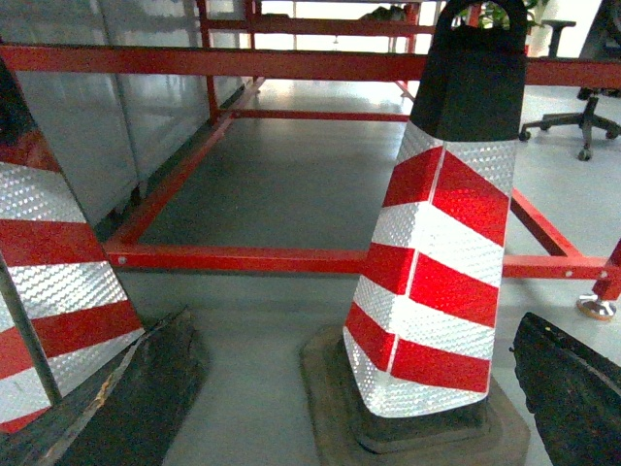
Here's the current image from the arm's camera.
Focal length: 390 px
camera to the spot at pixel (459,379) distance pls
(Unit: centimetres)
Somewhere near 58.9 centimetres.
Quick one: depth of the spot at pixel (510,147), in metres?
It's about 0.452 metres away.
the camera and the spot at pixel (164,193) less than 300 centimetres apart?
Yes.
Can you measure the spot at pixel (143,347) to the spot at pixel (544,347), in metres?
Roughly 0.089 metres in a straight line.
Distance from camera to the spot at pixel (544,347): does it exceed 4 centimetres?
Yes.
